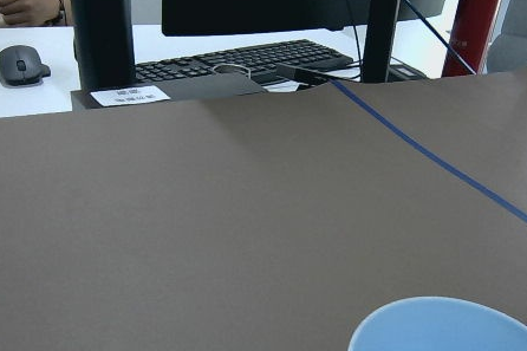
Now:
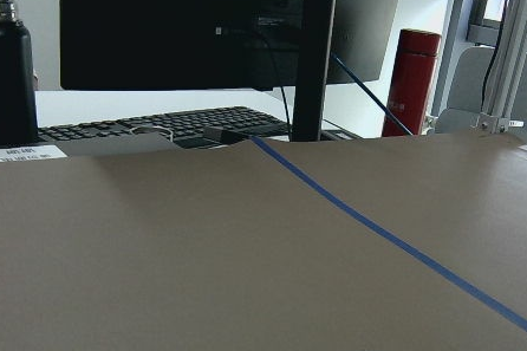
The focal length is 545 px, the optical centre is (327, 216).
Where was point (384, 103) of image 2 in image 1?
[447, 39]
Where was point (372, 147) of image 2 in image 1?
[439, 88]
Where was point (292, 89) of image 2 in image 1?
[364, 27]
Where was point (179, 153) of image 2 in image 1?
[269, 95]
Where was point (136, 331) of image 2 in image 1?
[273, 250]
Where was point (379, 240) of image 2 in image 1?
[452, 178]
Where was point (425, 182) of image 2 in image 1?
[490, 123]
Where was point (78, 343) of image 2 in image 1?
[234, 258]
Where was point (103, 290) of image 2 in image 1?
[240, 217]
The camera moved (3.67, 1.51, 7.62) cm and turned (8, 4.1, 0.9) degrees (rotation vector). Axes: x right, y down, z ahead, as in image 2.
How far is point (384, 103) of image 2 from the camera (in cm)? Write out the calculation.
In image 1: (447, 39)
Lens distortion: small
With the camera's turn undone = (447, 39) rotated by (-8, -4.1, -0.9) degrees = (401, 120)
Shift in x = 401 - 384 = 17 px
Pixels from centre = 401 - 327 = 74 px
Depth = (focal length * move right - pixels from centre * move ahead) / shift = (545 * 3.67 - 74 * 7.62) / 17 = (2000.15 - 563.88) / 17 = 1436.27 / 17 = 84.5 cm
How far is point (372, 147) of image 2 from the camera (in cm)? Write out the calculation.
In image 1: (439, 88)
Lens distortion: small
With the camera's turn undone = (439, 88) rotated by (-8, -4.1, -0.9) degrees = (395, 166)
Shift in x = 395 - 372 = 23 px
Pixels from centre = 395 - 327 = 68 px
Depth = (focal length * move right - pixels from centre * move ahead) / shift = (545 * 3.67 - 68 * 7.62) / 23 = (2000.15 - 518.16) / 23 = 1481.99 / 23 = 64.4 cm
